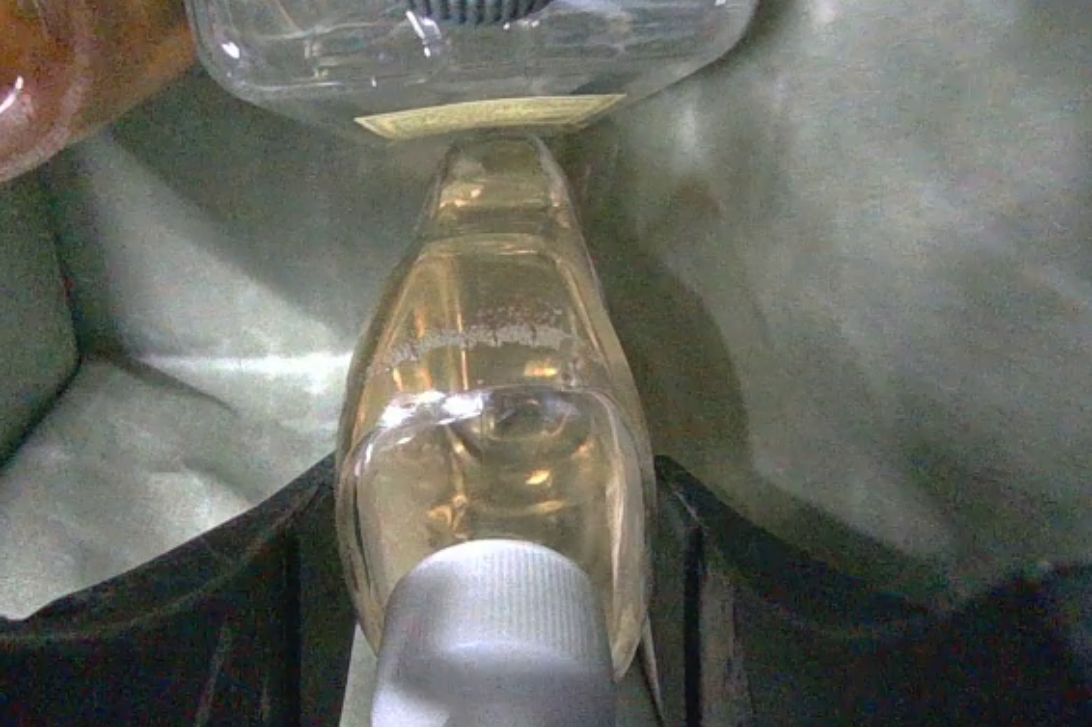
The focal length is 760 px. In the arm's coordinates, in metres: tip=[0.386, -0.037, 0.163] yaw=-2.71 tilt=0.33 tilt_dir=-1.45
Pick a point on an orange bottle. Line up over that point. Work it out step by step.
Orange bottle: pixel (47, 18)
Where the gripper would land: (488, 192)
Offset right in the picture ≈ -0.060 m
Offset up in the picture ≈ 0.082 m
Picture right, in the arm's axes = (cos(yaw), sin(yaw)) = (cos(-2.71), sin(-2.71)) = (-0.908, -0.418)
Picture up, in the arm's axes = (-sin(yaw), cos(yaw)) = (0.418, -0.908)
Move = offset right × picture right + offset up × picture up = -0.060 × (-0.908, -0.418) + 0.082 × (0.418, -0.908) = (0.089, -0.049) m
Goal = tip + move = (0.386, -0.037) + (0.089, -0.049) = (0.475, -0.086) m
Distance to move = √(0.089² + (-0.049)²) = 0.102 m
Lined up to begin with (within 0.02 m)? 0.102 ≥ 0.02, so no
